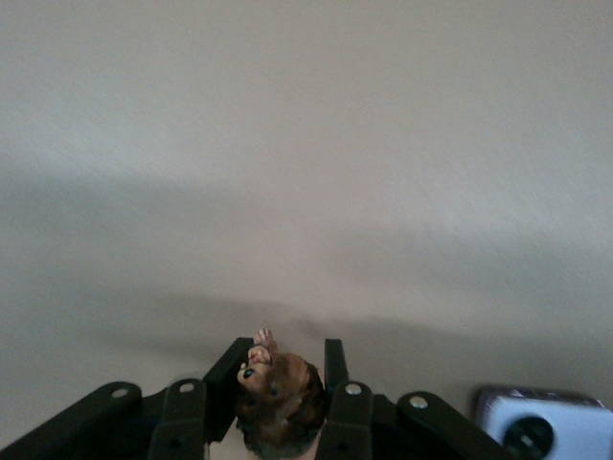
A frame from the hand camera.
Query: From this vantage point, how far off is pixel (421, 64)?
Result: approximately 8.1 inches
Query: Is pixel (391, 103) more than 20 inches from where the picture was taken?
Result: no
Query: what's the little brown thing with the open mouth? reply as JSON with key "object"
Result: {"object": "animal figurine"}
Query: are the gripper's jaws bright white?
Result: No, the jaws are black.
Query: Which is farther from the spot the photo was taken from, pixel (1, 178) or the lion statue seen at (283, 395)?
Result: pixel (1, 178)
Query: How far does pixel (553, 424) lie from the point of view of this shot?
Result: approximately 8.0 inches
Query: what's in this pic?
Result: A black gripper with a small brown animal figurine between its jaws, over a plain greyish surface, with a pale device with a dark round lens at the lower right.
